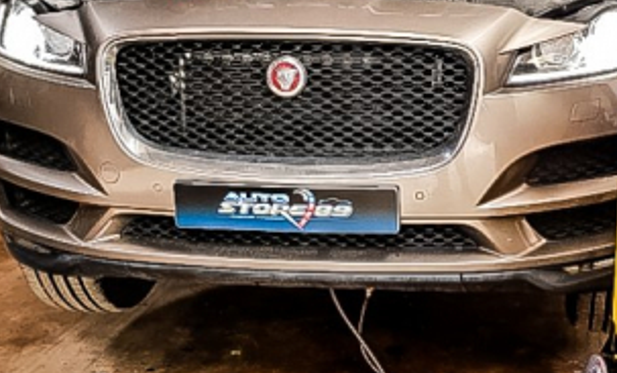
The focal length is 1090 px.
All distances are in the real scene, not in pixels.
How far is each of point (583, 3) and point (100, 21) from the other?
1071mm

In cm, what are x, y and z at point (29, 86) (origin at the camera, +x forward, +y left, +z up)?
(250, 61, 22)

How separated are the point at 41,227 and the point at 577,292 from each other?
1189 mm

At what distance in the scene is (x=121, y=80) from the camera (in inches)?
95.2

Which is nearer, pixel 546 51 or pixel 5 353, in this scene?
pixel 546 51

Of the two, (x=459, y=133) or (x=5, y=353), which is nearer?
(x=459, y=133)

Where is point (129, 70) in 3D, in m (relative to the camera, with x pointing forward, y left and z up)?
(2.42, 0.38, 0.25)

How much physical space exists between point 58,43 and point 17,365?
0.98 metres

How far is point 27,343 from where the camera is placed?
3204mm

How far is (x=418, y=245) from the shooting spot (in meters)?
2.30

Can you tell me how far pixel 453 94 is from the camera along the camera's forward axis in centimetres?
229

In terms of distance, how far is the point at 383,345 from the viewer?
9.86 ft

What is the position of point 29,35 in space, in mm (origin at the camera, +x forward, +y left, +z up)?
(2600, 634, 344)

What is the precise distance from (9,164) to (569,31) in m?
1.29

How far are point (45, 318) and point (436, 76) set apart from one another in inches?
64.1

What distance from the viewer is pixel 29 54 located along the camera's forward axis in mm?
2567

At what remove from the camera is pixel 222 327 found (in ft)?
10.5

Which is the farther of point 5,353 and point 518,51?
point 5,353

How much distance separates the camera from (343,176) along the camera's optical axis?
228 cm

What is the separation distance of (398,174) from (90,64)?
71cm

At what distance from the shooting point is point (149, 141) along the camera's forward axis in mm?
2411
